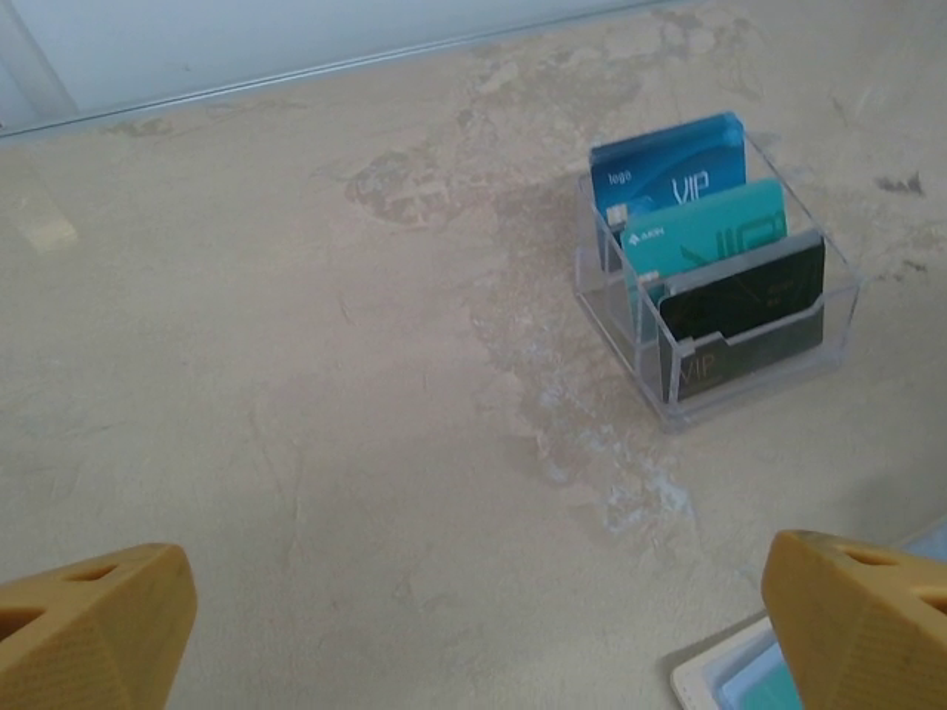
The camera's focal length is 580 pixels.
### If the gripper has to get closer to the blue card at (673, 163), which way should it move vertically in the image, down or up?
Up.

### The dark card at (740, 303) won't move. To reach it, does the blue card at (673, 163) go up or down in the image?
Down.

### Alignment check: must the dark card at (740, 303) move left or right in the picture to be in line with the fixed gripper?
Left.

### is the teal card at (703, 230) left of my fingertips? (Y/N)
N.

### would moving the blue card at (673, 163) left put more distance between it and the gripper? (Y/N)
N.

